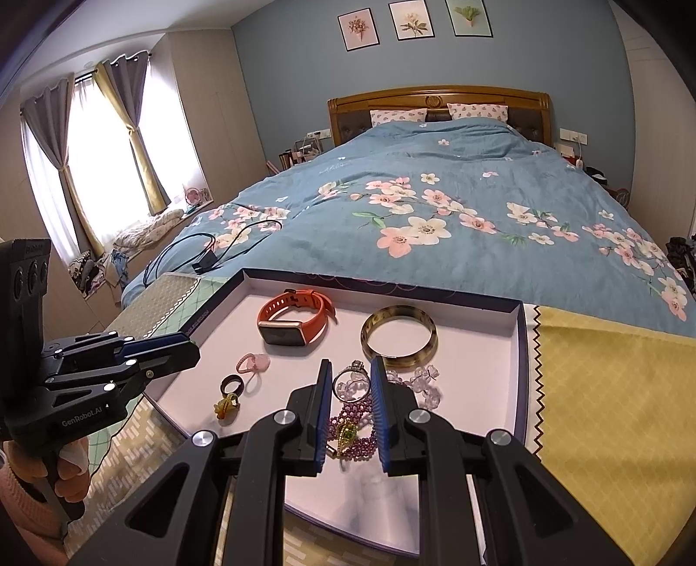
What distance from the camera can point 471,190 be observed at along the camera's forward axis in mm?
692

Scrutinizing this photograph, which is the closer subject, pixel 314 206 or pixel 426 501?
pixel 426 501

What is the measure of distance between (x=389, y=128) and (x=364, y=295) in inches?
70.19

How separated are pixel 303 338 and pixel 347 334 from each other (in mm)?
38

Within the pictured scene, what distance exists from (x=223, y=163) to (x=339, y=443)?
268.3 cm

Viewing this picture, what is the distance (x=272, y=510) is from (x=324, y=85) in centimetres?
261.6

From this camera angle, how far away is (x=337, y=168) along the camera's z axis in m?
0.946

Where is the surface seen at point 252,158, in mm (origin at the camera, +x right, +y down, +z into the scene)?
(-1018, -1499, 2379)

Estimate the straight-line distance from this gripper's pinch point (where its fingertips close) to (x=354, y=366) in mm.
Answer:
76

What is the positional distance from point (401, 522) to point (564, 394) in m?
0.142

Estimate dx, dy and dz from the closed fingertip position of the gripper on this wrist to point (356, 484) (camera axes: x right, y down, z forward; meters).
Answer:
(0.003, 0.074, 0.005)

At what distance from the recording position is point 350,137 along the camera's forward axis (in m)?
1.935

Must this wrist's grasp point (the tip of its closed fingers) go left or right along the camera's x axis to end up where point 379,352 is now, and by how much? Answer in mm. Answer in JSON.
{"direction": "right", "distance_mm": 23}

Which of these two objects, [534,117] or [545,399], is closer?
[545,399]

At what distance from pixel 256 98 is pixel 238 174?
34.57 inches

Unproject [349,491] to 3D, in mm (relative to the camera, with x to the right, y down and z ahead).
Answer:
(0, 114, 131)

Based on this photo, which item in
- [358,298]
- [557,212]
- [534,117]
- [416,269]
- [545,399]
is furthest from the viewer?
[534,117]

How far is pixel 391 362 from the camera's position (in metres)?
0.192

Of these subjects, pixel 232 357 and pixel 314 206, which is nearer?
pixel 232 357

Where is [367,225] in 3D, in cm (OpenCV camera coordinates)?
(3.4, -14.5, 49.5)

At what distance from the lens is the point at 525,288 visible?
0.328m

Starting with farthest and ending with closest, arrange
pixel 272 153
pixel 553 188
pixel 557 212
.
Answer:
1. pixel 272 153
2. pixel 553 188
3. pixel 557 212

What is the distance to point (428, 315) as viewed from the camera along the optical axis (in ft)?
0.710

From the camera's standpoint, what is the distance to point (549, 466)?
0.352ft

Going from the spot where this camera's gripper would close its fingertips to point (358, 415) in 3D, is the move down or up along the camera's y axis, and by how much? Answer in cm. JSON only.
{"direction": "down", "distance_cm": 3.8}

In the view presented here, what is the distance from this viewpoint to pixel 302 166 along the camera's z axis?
130.2cm

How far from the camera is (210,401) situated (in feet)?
0.651
